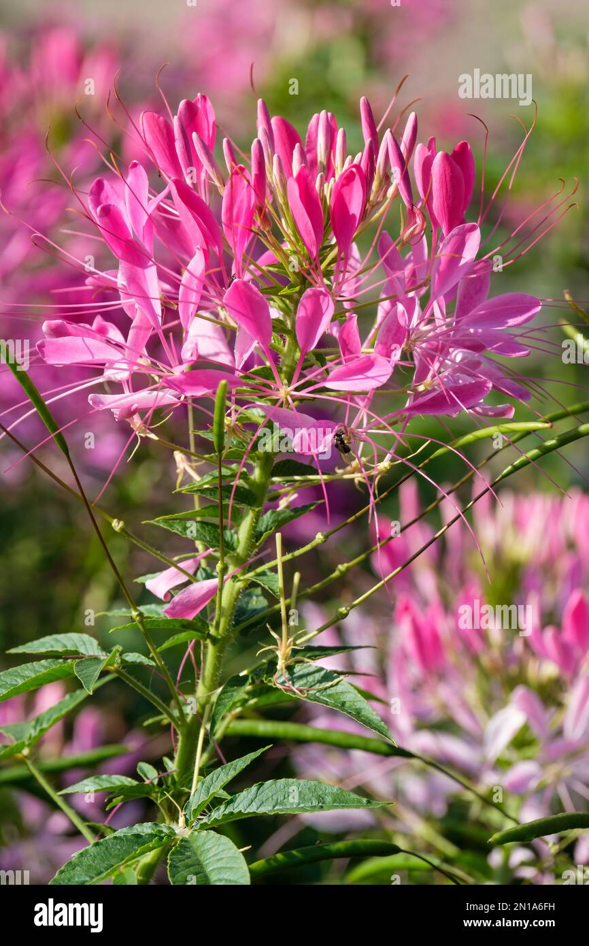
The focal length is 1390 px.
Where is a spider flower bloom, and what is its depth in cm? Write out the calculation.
Pixel: (292, 281)
Edges: (103, 254), (534, 312)
Size in pixels = sqrt((534 - 103)**2 + (312 - 254)**2) = 435 px
Actual size ~ 14.9 cm
Distance = focal length * actual size / size in pixels = 1390 * 14.9 / 435 = 47.6 cm
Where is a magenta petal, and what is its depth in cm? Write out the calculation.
Pixel: (238, 213)
Edges: (237, 274), (239, 165)
Size in pixels = sqrt((239 - 237)**2 + (274 - 165)**2) = 109 px
Actual size ~ 3.6 cm
Distance = focal length * actual size / size in pixels = 1390 * 3.6 / 109 = 45.9 cm
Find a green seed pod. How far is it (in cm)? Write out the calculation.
Pixel: (220, 418)
Edges: (218, 453), (221, 381)
Size in pixels = sqrt((221 - 218)**2 + (453 - 381)**2) = 72 px
Actual size ~ 2.1 cm
Distance = focal length * actual size / size in pixels = 1390 * 2.1 / 72 = 40.5 cm
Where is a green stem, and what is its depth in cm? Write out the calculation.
Pixel: (224, 615)
Edges: (179, 780), (269, 453)
Size in pixels = sqrt((269 - 179)**2 + (780 - 453)**2) = 339 px
Actual size ~ 11.6 cm
Distance = focal length * actual size / size in pixels = 1390 * 11.6 / 339 = 47.6 cm
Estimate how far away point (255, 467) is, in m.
0.483
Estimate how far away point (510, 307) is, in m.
0.477
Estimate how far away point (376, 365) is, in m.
0.447
